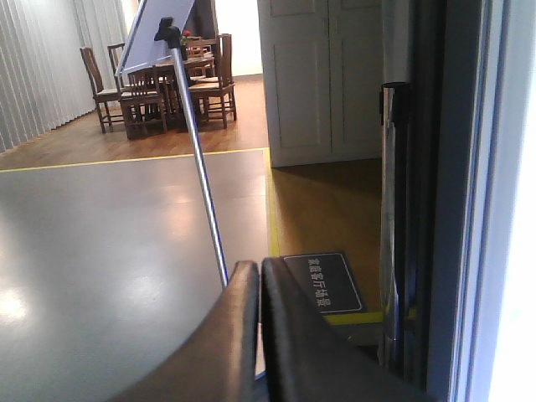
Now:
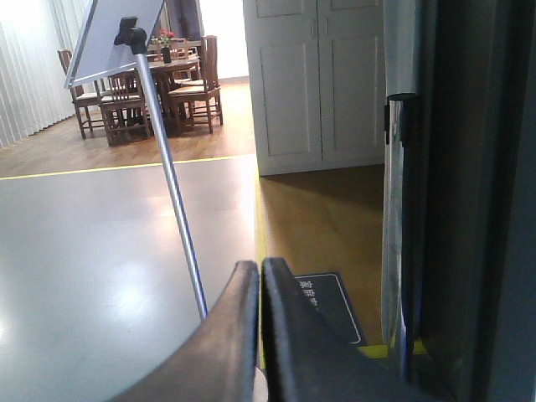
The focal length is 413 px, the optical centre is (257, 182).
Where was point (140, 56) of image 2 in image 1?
[175, 50]
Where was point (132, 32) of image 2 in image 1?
[169, 30]
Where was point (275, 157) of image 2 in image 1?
[286, 150]
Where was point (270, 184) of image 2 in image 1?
[282, 175]
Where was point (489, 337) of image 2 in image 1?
[432, 238]
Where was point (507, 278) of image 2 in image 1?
[440, 192]
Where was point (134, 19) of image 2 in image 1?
[171, 19]
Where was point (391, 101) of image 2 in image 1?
[385, 88]
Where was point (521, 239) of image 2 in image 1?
[446, 163]
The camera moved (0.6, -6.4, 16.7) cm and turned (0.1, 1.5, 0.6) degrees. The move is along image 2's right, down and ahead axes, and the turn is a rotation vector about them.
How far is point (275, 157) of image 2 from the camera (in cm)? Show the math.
Same point in image 1: (286, 150)
Lens distortion: small
Without the rotation = (286, 150) rotated by (-0.1, -1.5, -0.6) degrees = (275, 151)
Shift in y = 151 - 157 = -6 px, too small to triangulate
Depth by eye: about 306.0 cm
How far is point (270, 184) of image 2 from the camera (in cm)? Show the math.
Same point in image 1: (282, 175)
Lens distortion: small
Without the rotation = (282, 175) rotated by (-0.1, -1.5, -0.6) degrees = (271, 176)
Shift in y = 176 - 184 = -8 px, too small to triangulate
Depth by eye: about 292.6 cm
